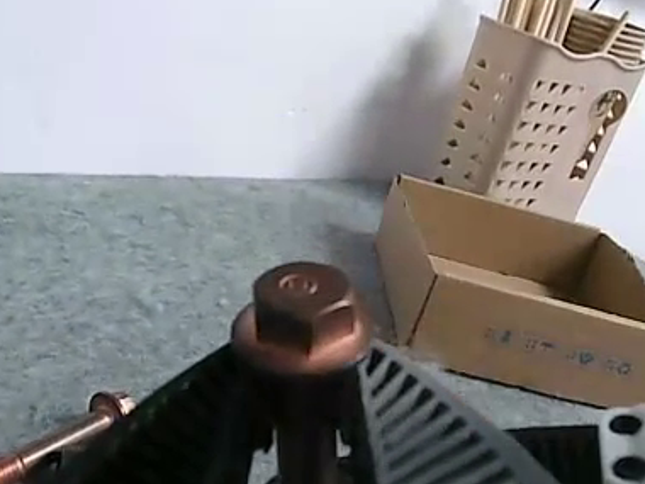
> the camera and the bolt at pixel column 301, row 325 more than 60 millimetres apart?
yep
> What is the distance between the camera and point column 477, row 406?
373 millimetres
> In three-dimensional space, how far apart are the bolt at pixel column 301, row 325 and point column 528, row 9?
508 millimetres
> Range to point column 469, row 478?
86 millimetres
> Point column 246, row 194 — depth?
542 millimetres
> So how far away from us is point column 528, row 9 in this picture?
561 millimetres
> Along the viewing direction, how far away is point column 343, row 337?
118 millimetres
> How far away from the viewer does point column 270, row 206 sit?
535 millimetres
